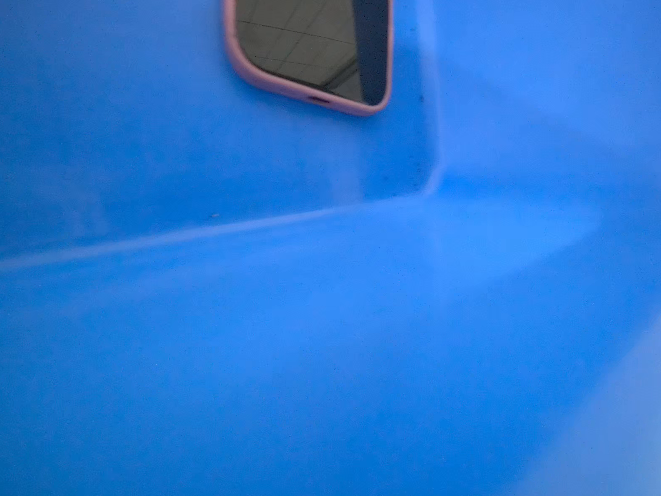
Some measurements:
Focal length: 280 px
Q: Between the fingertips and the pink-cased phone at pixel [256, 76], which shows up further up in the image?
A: The pink-cased phone at pixel [256, 76] is further up in the image.
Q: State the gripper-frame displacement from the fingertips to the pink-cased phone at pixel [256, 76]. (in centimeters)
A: The TCP reaches the pink-cased phone at pixel [256, 76] after a tool-frame translation of 3.6 cm left, 9.3 cm up and 4.6 cm forward.
